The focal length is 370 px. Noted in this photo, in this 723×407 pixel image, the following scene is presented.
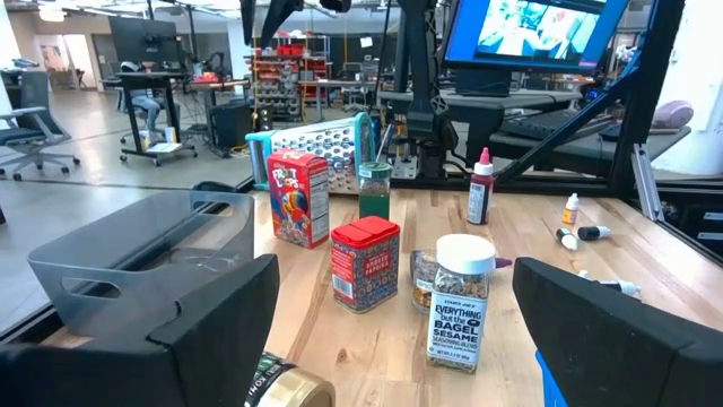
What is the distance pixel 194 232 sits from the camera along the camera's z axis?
1.715ft

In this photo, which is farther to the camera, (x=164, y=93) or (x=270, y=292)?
(x=164, y=93)

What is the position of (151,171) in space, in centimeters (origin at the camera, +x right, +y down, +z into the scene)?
(-169.7, -28.7, 289.9)

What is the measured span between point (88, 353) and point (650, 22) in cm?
84.7

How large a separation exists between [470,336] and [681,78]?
9.997ft

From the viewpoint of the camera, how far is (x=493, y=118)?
3.324ft

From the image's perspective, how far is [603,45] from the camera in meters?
1.207

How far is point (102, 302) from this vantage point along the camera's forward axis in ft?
1.144

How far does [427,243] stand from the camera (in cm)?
57.2

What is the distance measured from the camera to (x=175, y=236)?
0.512m

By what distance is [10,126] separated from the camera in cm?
330.2

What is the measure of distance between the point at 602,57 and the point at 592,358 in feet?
4.874

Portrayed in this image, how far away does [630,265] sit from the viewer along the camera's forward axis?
1.658 feet

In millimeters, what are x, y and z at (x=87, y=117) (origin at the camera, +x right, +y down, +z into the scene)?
(-3034, -987, 3962)

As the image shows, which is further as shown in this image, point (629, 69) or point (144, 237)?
point (629, 69)

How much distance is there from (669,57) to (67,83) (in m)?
5.131

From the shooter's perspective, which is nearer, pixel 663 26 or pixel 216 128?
pixel 663 26
